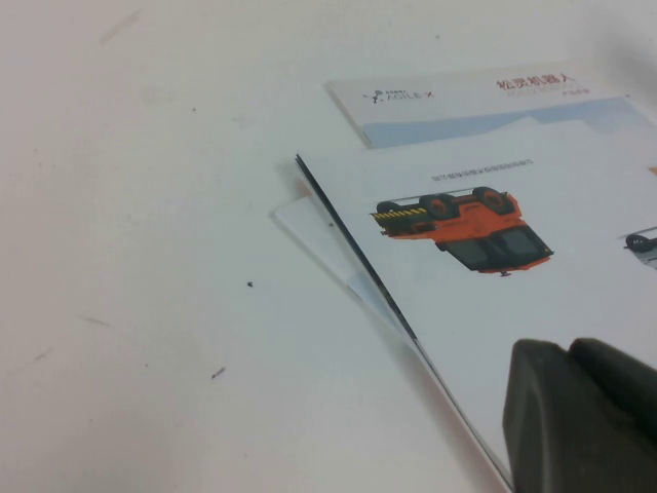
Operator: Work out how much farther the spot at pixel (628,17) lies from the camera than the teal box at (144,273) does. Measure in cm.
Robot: No teal box in view, so I can't say.
